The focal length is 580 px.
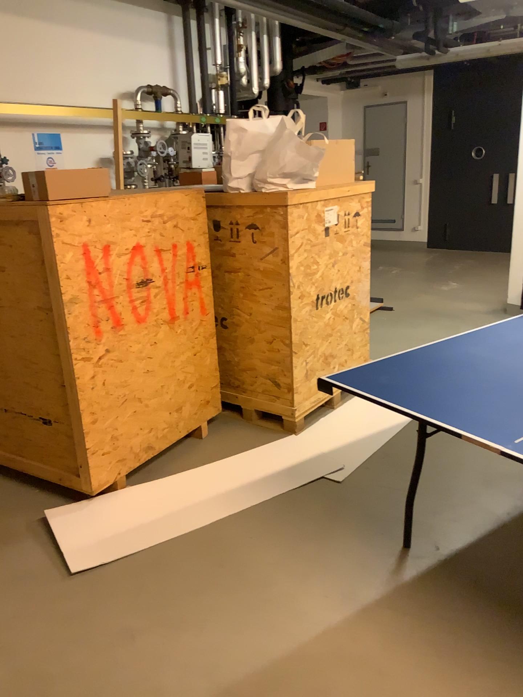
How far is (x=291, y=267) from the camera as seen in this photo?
3186 mm

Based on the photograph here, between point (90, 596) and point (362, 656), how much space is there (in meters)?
1.01

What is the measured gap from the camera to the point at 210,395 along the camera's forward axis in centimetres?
339

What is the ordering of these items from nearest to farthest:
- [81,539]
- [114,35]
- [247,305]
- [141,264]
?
1. [81,539]
2. [141,264]
3. [247,305]
4. [114,35]

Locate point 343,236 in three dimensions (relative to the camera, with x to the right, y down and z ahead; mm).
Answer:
(504, -633, 3520)

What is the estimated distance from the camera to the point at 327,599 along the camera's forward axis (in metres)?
2.09

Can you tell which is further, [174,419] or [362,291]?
[362,291]

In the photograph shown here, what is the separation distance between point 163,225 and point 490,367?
1.66 meters

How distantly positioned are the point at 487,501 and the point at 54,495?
2.07 m

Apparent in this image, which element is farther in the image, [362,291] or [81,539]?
[362,291]

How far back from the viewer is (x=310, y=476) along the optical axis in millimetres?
2922

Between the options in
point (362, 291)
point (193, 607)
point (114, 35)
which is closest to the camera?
point (193, 607)

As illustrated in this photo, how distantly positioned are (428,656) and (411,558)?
479 mm

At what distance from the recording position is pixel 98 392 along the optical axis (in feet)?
8.65

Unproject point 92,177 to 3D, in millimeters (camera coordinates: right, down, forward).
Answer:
(-729, -712, 2514)

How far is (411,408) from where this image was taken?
1.87 metres

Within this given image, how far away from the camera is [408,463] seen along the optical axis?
3.03 m

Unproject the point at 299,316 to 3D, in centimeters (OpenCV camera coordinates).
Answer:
(22, -14, 329)

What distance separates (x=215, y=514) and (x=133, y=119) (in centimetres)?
343

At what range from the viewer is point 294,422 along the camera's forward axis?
3.43m

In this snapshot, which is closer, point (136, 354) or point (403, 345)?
point (136, 354)

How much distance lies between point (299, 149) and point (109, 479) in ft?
6.30

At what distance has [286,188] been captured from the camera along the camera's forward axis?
304cm
